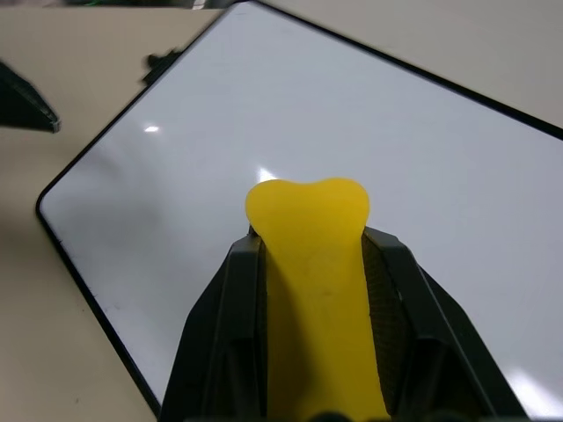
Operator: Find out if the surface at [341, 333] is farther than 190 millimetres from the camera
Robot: No.
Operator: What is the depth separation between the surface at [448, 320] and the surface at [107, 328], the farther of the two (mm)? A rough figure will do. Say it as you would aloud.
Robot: Ninety-two millimetres.
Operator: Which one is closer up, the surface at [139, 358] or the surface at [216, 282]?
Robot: The surface at [216, 282].
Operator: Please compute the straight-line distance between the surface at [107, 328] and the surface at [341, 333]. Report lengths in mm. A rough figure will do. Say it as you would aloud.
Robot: One hundred seventeen millimetres.
